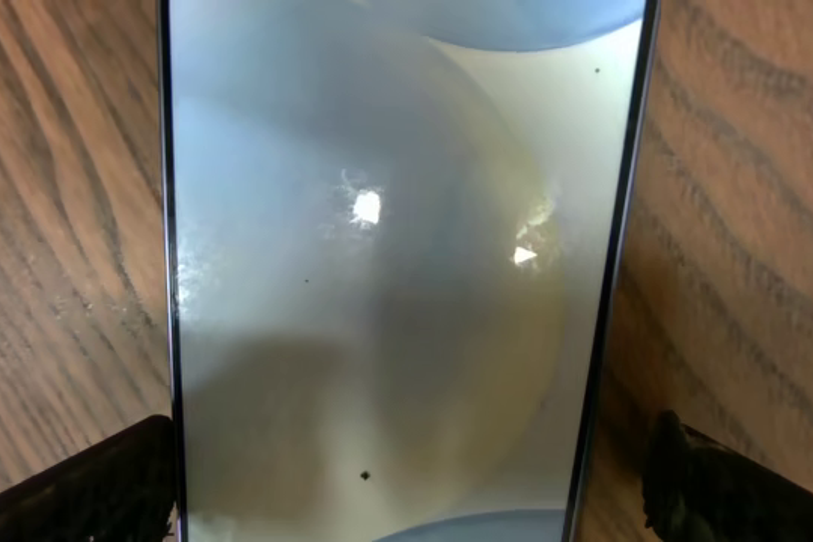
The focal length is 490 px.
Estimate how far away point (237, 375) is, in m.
0.092
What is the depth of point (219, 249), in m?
0.088
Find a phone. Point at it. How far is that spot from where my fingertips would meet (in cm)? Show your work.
Where the fingertips would meet: pixel (416, 445), depth ≈ 9.5 cm
Phone: pixel (392, 271), depth ≈ 8.7 cm
Ahead = object depth − fingertip depth = 8.7 − 9.5 = -0.8 cm
Right of the fingertips ≈ -0.4 cm
Down from the fingertips ≈ -3.4 cm
Distance = √(ahead² + right² + down²) = √((-0.8)² + (-0.4)² + (-3.4)²) = 3.5 cm
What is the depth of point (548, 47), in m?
0.079
